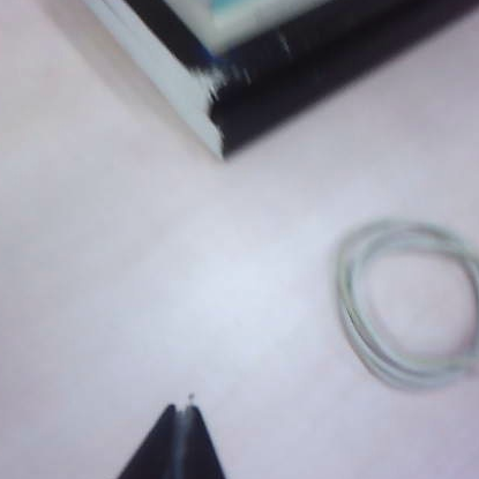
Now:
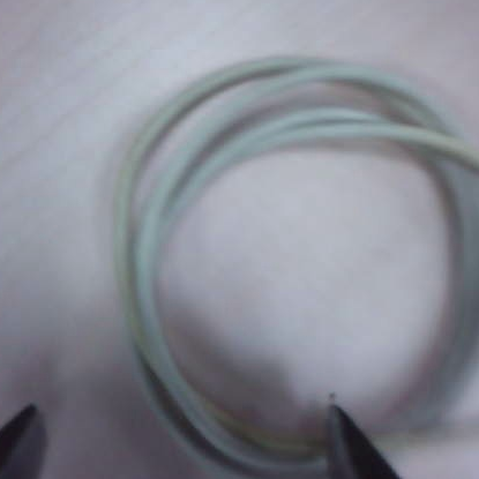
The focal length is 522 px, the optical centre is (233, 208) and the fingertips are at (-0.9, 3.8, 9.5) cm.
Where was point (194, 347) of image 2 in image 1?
[374, 313]
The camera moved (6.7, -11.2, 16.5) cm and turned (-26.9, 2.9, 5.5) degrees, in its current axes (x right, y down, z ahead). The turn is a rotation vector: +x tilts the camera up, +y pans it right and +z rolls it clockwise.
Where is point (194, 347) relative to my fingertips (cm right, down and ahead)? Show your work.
Same point in image 1: (374, 313)
Lens distortion: small
With the camera's turn undone = (374, 313) rotated by (26.9, -2.9, -5.5) degrees = (346, 50)
Shift in y = 50 - 347 = -297 px
Pixels from centre = 50 - 208 = -158 px
Depth = (focal length * move down - pixels from centre * move ahead) / shift = (522 * (-11.2) - (-158) * 16.5) / (-297) = (-5846.4 - (-2607)) / (-297) = -3239.4 / (-297) = 10.9 cm
Right of the camera = (x - centre x) * depth / focal length = (194 - 233) * 10.9 / 522 = -0.8 cm
Down from the camera = (y - centre y) * depth / focal length = (347 - 208) * 10.9 / 522 = 2.9 cm
Offset = (right, down, depth) - fingertips = (-0.8, 2.9, 10.9) - (-0.9, 3.8, 9.5) = (0.1, -0.9, 1.4) cm
If I closed now, would that point be between the fingertips? no
